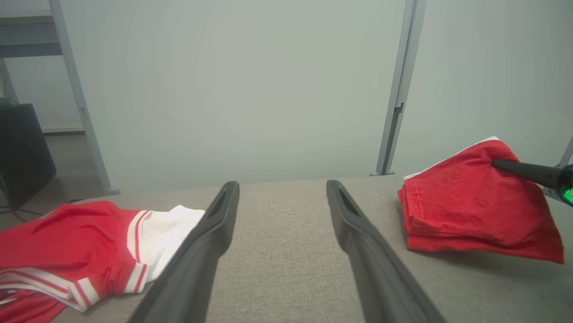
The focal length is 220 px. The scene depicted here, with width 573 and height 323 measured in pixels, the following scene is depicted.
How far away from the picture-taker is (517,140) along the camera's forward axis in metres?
0.905

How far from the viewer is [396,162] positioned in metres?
0.854

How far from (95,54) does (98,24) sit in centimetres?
7.5

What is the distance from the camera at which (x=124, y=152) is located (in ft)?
2.207

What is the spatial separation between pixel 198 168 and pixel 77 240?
1.617 ft

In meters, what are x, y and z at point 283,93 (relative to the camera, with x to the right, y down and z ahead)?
(-0.006, -0.240, 0.679)

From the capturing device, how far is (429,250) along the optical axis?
10.49 inches

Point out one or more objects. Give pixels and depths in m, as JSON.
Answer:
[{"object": "red-and-white garment", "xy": [76, 251], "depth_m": 0.233}]

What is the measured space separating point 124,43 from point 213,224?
0.717 metres

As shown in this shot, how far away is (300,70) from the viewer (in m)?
0.661

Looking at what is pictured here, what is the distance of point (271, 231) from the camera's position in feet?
1.015

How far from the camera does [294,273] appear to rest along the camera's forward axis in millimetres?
247

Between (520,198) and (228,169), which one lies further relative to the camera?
(228,169)

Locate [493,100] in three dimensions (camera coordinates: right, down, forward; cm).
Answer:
(80.1, -27.1, 80.8)

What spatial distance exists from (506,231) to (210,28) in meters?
0.717

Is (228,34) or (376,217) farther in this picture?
(228,34)

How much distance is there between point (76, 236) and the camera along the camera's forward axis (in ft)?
0.848

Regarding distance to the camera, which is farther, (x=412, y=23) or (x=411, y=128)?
(x=411, y=128)
